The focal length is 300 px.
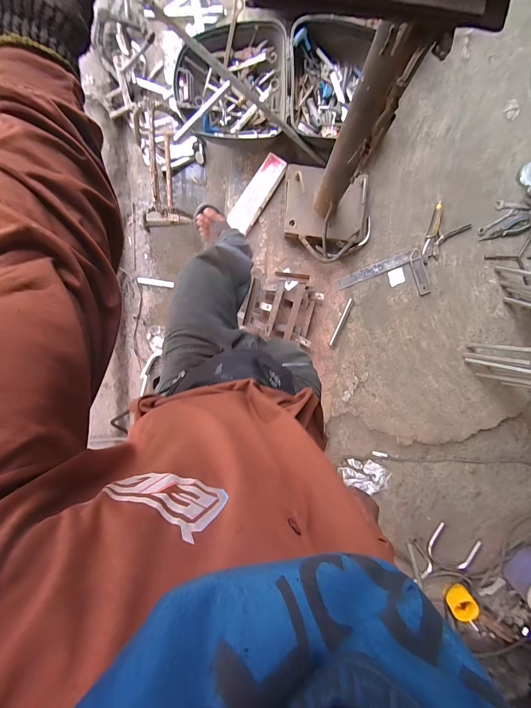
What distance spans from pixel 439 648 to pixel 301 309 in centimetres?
115.6

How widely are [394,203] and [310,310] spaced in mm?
525

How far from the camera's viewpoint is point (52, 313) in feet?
0.688

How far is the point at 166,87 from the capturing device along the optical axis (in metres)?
1.266

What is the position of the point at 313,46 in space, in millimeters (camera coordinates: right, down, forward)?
(166, -1059, 1038)

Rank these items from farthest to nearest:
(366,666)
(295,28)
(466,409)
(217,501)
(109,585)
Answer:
(466,409) → (295,28) → (217,501) → (109,585) → (366,666)

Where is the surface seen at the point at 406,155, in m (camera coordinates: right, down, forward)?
(0.548, -0.772, 1.171)

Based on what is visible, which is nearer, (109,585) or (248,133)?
(109,585)

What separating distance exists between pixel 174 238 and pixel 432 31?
114.5cm

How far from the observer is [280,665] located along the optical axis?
96mm

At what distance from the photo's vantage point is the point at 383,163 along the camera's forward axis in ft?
3.826

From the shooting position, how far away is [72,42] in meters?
0.274

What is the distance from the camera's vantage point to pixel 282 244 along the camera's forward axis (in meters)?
1.230

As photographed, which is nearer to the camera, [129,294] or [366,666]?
[366,666]

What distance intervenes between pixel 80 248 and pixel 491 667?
255.3 centimetres

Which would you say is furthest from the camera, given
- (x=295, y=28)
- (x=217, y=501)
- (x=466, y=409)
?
(x=466, y=409)

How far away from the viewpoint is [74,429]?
209mm

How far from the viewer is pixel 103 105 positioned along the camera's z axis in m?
1.225

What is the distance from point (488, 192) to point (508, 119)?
25.5 centimetres

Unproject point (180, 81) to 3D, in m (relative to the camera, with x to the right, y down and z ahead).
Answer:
(-0.300, -0.963, 1.064)

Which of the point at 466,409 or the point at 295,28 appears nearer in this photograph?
the point at 295,28

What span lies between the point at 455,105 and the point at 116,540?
5.350 feet

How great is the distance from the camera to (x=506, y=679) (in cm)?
155.7
